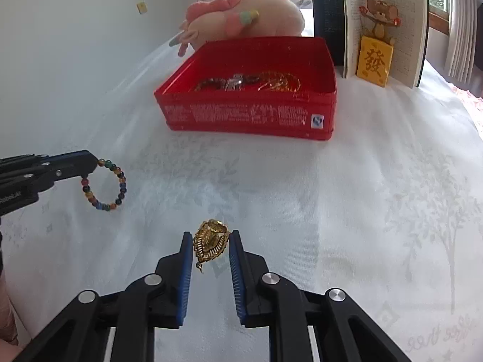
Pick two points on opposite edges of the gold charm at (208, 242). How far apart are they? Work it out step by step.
Actual span ≈ 2.7 cm
Edges: (197, 259), (222, 222)
Apparent span = √((222 - 197)² + (259 - 222)²) = 45 px
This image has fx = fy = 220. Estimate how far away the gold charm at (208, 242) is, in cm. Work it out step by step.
Depth = focal length · actual span / apparent span = 220 · 2.7 / 45 = 13.2 cm
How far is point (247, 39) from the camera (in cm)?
37.6
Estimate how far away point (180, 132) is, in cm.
33.4
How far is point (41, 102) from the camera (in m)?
0.813
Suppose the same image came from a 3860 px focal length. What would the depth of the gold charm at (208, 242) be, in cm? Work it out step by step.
Depth = focal length · actual span / apparent span = 3860 · 2.7 / 45 = 231.6 cm
